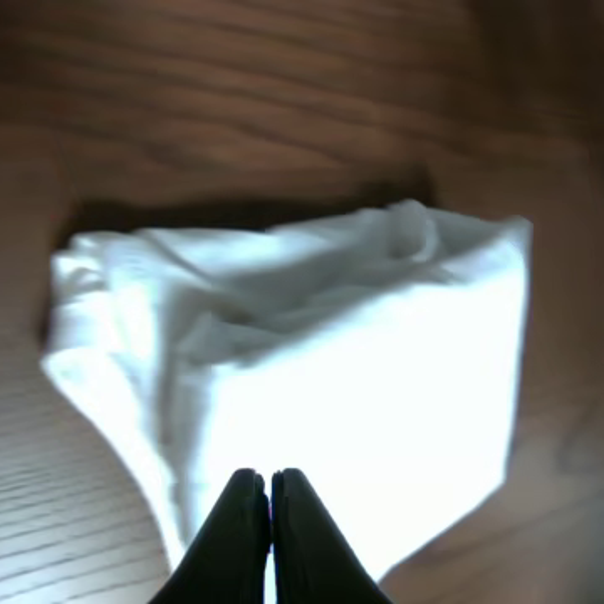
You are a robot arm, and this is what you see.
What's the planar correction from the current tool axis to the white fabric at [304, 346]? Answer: Right 1.3 cm; down 2.6 cm
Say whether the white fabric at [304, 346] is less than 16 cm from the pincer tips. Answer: Yes
